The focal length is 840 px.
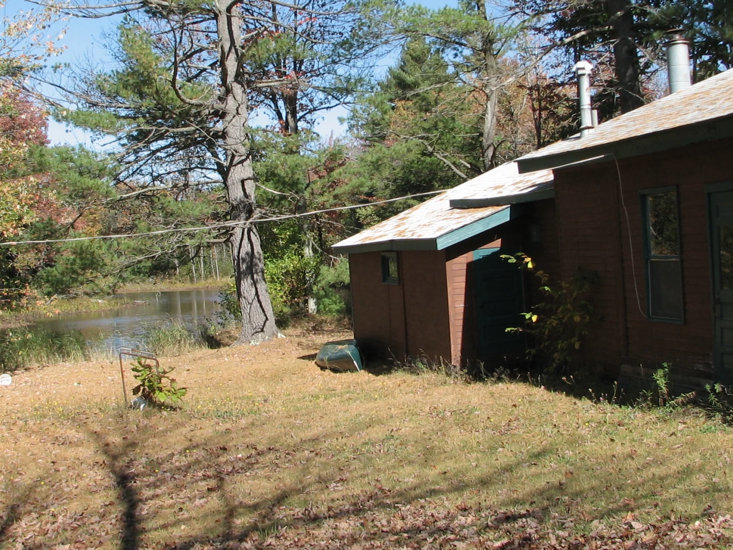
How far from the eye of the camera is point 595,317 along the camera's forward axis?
11.0 meters

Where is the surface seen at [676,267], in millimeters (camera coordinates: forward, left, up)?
(9745, -3484, 96)

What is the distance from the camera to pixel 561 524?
6104 millimetres

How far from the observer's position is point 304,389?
1326 centimetres

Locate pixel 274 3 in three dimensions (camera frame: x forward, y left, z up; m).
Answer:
(18.13, 2.03, 6.00)

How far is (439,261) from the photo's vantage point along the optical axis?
1279cm

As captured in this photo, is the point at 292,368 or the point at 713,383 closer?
the point at 713,383

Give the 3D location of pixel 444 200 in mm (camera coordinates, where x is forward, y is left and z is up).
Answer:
(15428, -1414, 1371)

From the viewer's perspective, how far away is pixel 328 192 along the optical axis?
22.5 m

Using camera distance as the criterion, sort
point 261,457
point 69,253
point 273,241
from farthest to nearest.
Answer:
point 273,241
point 69,253
point 261,457

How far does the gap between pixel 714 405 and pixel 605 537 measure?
3.70m

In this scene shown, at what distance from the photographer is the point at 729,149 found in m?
8.70

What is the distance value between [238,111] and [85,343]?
25.5 ft

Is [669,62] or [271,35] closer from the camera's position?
[669,62]

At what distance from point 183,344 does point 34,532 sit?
14351mm

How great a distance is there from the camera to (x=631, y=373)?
1045 centimetres

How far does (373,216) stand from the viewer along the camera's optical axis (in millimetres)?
26188

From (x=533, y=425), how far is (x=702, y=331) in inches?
82.9

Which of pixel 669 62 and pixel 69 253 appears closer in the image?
pixel 669 62

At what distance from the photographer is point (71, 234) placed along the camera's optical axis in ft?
63.8

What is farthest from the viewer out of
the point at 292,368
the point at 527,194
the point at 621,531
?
the point at 292,368

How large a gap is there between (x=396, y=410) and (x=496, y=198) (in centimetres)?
344

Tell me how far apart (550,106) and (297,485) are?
60.7ft
